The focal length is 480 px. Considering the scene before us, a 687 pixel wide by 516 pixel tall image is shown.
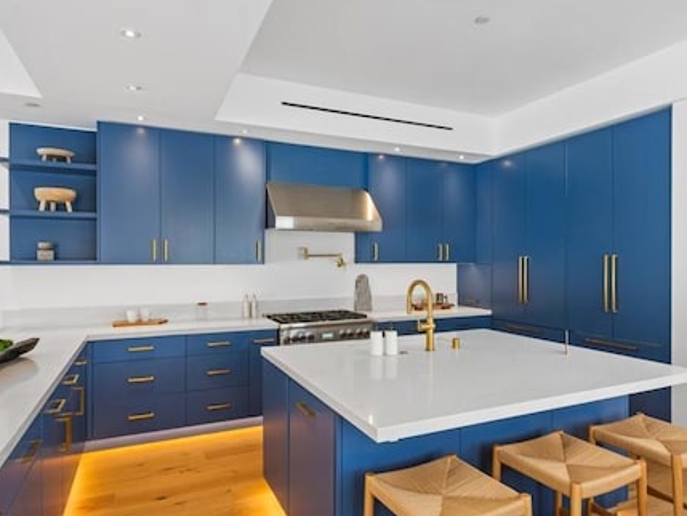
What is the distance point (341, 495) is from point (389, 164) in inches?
138

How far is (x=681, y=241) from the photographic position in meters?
3.10

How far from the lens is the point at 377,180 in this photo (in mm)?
4643

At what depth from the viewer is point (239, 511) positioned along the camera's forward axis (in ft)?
8.61

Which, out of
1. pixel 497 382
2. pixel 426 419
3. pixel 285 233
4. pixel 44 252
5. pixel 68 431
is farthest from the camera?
pixel 285 233

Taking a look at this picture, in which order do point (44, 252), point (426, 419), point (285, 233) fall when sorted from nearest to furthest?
point (426, 419)
point (44, 252)
point (285, 233)

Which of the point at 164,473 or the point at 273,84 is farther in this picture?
the point at 273,84

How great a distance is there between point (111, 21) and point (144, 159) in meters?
1.75

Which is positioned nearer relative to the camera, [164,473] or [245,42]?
[245,42]

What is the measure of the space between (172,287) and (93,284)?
0.59 meters

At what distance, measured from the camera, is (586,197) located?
3.80 m

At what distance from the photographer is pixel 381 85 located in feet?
12.9

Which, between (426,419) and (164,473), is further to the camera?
(164,473)

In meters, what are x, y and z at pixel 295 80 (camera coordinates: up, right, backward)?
(1.40, -0.37, -3.83)

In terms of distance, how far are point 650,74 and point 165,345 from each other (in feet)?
13.1

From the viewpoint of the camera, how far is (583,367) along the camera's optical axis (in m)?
2.05

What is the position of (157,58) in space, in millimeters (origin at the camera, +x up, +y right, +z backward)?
(1054, -979, -2610)

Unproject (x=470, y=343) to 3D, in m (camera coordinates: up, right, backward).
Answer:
(-0.49, 0.73, -2.68)

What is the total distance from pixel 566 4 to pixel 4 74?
11.0ft

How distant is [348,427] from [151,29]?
1.99 m

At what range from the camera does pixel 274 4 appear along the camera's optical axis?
267 centimetres

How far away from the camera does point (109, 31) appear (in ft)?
7.58

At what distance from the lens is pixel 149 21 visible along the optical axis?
7.27ft
